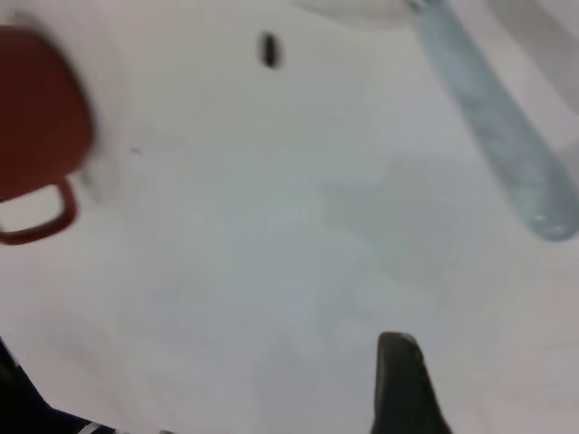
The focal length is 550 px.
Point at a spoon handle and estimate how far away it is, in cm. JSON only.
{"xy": [498, 117], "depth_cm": 17.0}
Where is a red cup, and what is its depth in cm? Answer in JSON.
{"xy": [35, 117], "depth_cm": 29.3}
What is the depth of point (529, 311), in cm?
20.1
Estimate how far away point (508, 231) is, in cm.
18.9
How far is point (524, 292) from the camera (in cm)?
19.8
